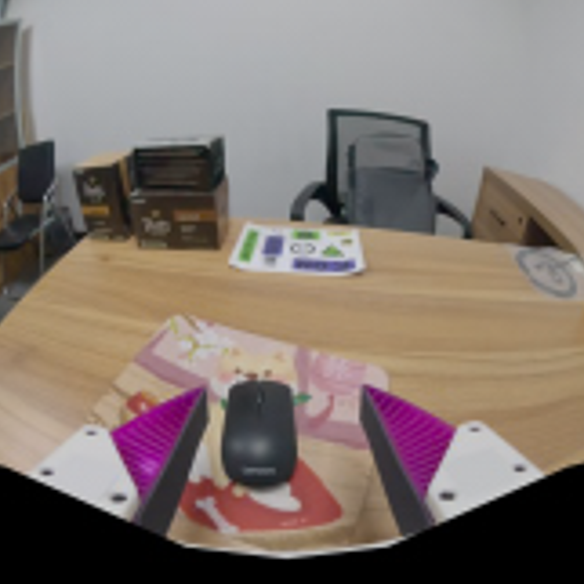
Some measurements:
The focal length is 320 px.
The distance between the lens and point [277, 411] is 25 centimeters.
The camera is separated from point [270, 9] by 106 centimeters.
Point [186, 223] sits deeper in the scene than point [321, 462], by 23 centimeters.
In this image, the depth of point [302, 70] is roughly 127 centimeters.
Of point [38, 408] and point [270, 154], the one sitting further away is point [270, 154].
